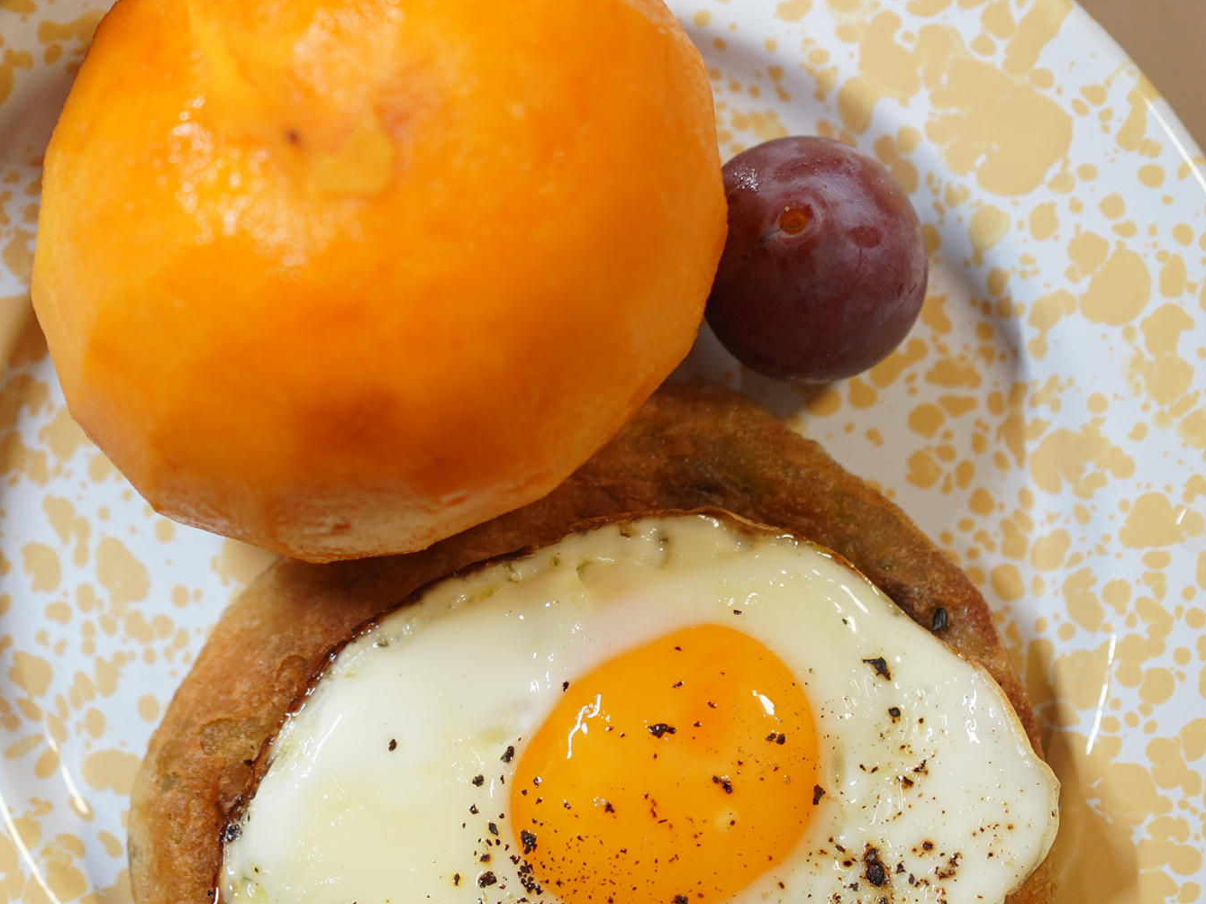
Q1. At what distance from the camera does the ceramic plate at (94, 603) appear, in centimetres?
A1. Maybe 30.8cm.

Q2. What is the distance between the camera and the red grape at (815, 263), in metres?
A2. It's roughly 0.272m from the lens.

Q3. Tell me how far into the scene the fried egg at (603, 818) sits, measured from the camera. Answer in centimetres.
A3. The camera is 27.8cm from the fried egg at (603, 818).

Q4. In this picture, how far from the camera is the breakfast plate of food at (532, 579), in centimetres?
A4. About 28.6cm from the camera.

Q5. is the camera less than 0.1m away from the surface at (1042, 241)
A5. Nope.

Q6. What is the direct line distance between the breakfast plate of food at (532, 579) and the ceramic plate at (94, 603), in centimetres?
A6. Around 6.6cm, point to point.

